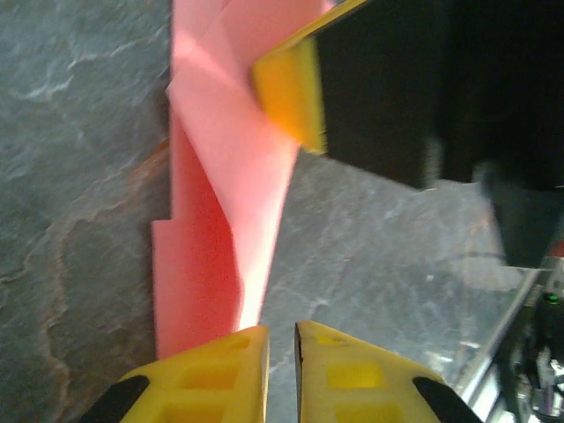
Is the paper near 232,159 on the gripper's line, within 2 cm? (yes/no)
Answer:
no
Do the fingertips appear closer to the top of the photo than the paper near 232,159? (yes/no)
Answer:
no
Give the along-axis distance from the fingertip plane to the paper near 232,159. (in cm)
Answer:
4.5 cm
